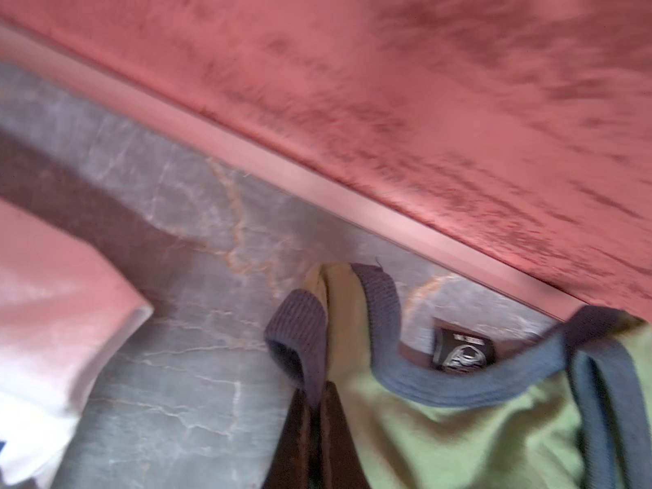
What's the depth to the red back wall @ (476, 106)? approximately 112 mm
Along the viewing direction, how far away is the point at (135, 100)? approximately 161 mm
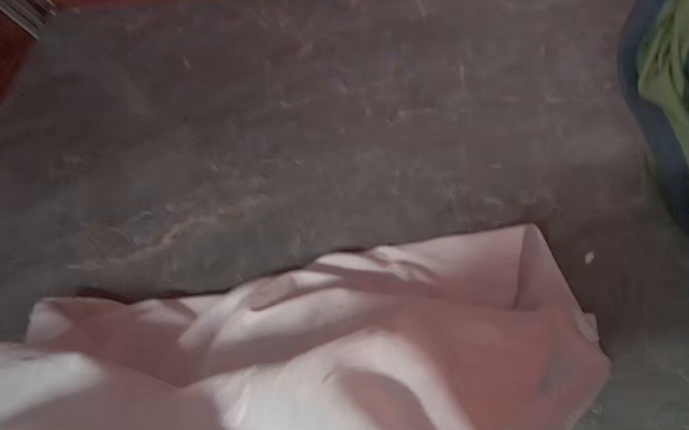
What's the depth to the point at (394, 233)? approximately 383 mm
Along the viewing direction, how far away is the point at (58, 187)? approximately 583 mm
